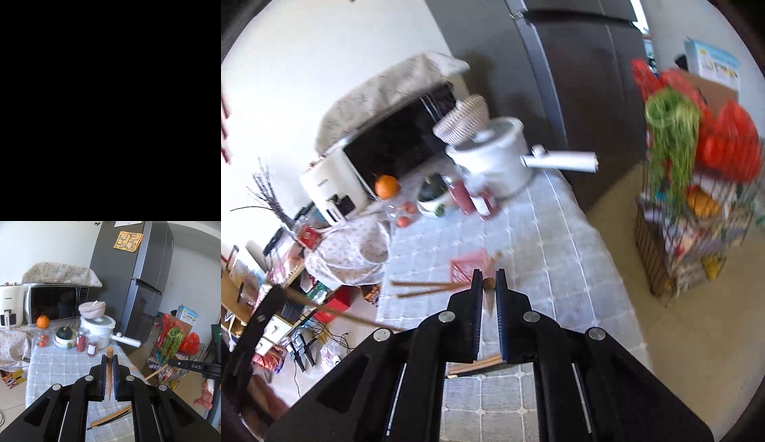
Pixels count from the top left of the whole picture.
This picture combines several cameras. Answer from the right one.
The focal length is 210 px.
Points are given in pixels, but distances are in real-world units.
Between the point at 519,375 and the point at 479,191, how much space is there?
43.6 centimetres

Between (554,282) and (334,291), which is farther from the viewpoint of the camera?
(334,291)

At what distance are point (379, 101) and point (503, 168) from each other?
478 millimetres

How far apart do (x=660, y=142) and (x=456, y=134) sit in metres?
0.495

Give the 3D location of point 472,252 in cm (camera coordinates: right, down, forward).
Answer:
(-4.3, 7.1, 54.1)

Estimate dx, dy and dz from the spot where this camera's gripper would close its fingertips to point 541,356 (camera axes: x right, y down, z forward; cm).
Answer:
(1.5, 0.5, -7.5)

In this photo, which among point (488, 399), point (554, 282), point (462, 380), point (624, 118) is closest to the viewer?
point (488, 399)

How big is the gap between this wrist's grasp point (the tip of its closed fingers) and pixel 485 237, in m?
0.432

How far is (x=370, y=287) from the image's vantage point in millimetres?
874

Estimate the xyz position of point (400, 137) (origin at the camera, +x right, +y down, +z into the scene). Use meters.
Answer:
(-0.317, -0.315, 0.658)

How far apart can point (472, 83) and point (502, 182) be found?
0.642 metres

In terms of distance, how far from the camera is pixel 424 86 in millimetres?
581

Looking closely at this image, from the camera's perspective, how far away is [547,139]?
694 millimetres

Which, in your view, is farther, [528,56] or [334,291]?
[334,291]

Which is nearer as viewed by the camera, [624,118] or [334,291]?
[624,118]

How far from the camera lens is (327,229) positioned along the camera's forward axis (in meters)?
0.740

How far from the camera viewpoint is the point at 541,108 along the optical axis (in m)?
0.601

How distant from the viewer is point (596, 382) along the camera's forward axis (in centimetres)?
4.6

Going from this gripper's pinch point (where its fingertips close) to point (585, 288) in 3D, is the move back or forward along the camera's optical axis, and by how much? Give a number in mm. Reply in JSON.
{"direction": "forward", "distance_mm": 235}

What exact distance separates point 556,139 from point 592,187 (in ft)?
0.962

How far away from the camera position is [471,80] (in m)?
0.839

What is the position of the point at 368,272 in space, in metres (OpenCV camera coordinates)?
(-0.559, 0.220, 0.837)

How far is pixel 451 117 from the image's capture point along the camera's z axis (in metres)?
0.505

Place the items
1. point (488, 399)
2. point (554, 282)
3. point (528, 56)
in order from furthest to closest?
point (528, 56) > point (554, 282) > point (488, 399)

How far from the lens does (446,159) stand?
31.39 inches

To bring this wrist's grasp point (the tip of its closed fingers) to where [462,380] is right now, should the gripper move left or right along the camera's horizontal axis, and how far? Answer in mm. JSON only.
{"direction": "left", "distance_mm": 52}

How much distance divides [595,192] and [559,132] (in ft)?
1.205
